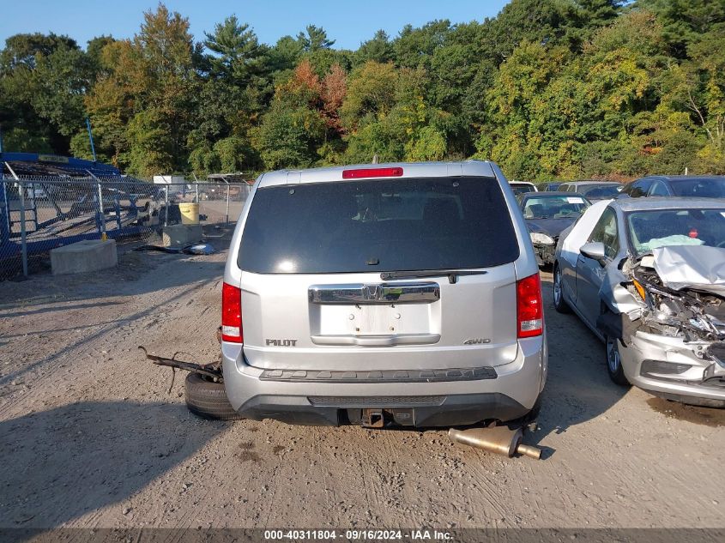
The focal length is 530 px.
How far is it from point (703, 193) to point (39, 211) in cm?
1443

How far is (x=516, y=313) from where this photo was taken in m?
3.21

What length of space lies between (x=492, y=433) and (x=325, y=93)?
5955 centimetres

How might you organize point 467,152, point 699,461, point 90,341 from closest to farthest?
point 699,461 < point 90,341 < point 467,152

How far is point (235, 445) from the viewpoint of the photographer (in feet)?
12.7

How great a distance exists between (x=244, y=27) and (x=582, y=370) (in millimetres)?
68404

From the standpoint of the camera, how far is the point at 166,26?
2411 inches

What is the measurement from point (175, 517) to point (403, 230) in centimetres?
216

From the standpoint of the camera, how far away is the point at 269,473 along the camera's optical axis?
138 inches

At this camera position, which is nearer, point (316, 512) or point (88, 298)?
point (316, 512)

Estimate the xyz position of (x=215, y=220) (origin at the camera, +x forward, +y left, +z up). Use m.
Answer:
(22.05, 6.12, 2.15)

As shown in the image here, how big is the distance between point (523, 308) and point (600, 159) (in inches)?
1612

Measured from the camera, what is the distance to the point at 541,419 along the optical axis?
4.17 meters

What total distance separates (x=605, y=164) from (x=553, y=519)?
40604mm

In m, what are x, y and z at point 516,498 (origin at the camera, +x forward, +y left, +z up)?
(3.16, -0.92, -1.36)

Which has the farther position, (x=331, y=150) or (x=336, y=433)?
(x=331, y=150)

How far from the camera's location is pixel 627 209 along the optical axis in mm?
5758

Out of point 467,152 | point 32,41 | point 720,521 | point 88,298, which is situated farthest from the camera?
point 32,41

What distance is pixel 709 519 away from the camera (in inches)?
116

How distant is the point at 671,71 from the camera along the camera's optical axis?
39.7 m

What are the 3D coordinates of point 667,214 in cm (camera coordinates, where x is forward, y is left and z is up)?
(560, -323, 60)

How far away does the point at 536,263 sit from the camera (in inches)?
132

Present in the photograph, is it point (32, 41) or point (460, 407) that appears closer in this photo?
point (460, 407)
